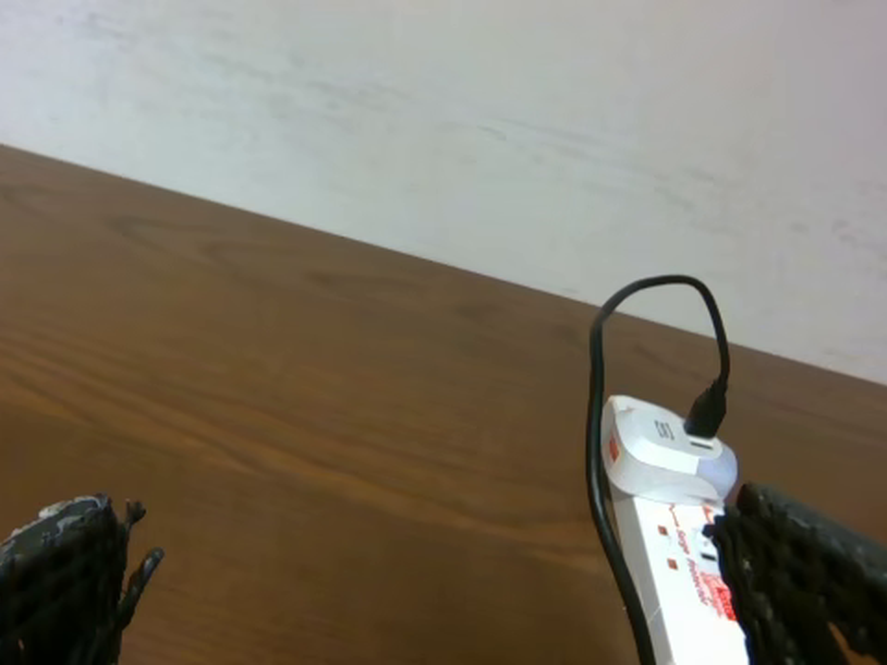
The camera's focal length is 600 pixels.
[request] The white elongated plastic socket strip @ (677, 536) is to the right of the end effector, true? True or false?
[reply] True.
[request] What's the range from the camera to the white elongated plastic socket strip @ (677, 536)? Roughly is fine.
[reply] Roughly 12 in.
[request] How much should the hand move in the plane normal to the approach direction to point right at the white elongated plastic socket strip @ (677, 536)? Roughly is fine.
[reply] Right 5 in, then down 6 in.
